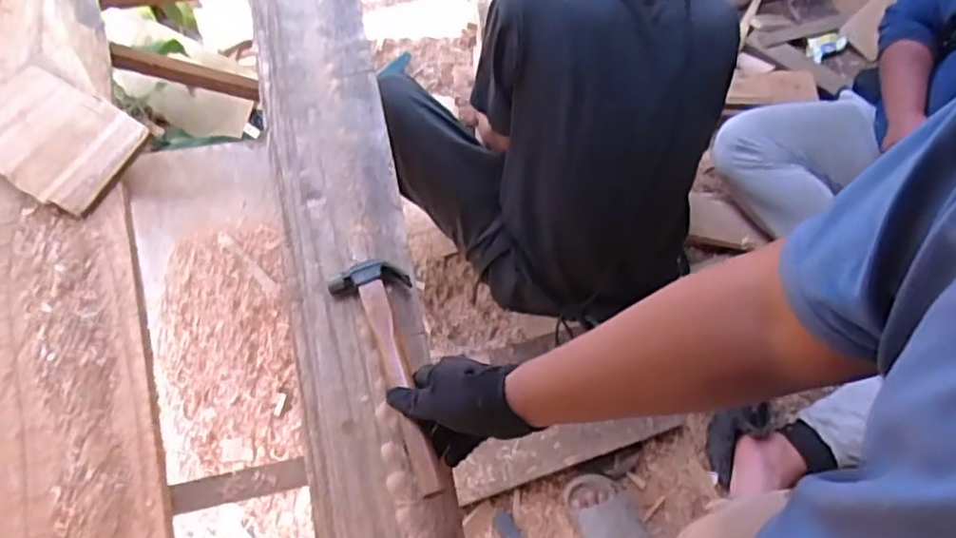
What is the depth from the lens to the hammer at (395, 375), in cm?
72.3
